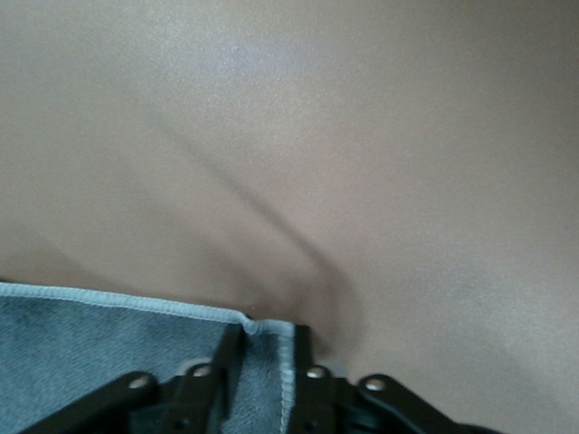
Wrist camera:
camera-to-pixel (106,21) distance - 14.8 cm
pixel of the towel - (90,361)
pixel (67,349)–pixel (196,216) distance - 8.6 cm
